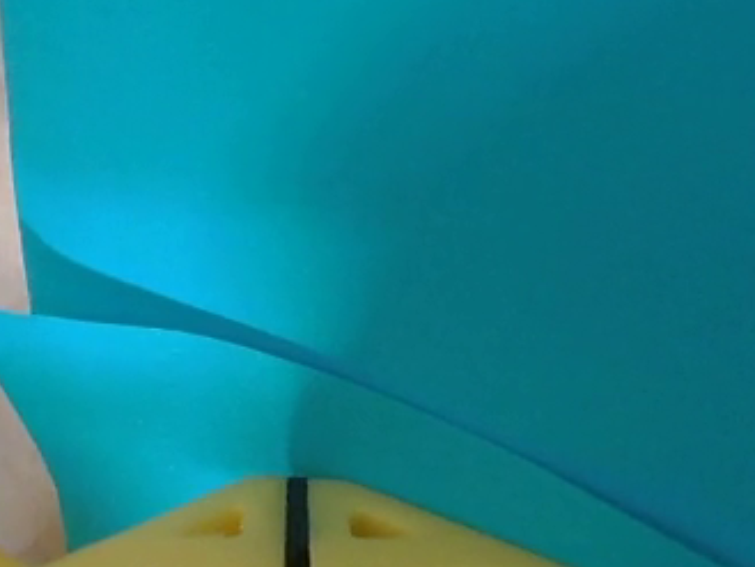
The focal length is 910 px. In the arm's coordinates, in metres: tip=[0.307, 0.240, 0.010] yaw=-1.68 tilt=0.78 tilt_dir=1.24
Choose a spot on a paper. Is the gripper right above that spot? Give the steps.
Paper: at (528, 35)
Where the gripper would land: (317, 514)
Gap right in the image ≈ 0.021 m
Gap up in the image ≈ 0.053 m
Image right, in the arm's axes = (cos(yaw), sin(yaw)) = (cos(-1.68), sin(-1.68)) = (-0.109, -0.994)
Image up, in the arm's axes = (-sin(yaw), cos(yaw)) = (0.994, -0.109)
Move = gap right × image right + gap up × image up = 0.021 × (-0.109, -0.994) + 0.053 × (0.994, -0.109) = (0.050, -0.027) m
Target = tip + move = (0.307, 0.240) + (0.050, -0.027) = (0.357, 0.213) m
Length of the move = √(0.050² + (-0.027)²) = 0.057 m
Lined up (within 0.02 m)? 0.057 ≥ 0.02, so no
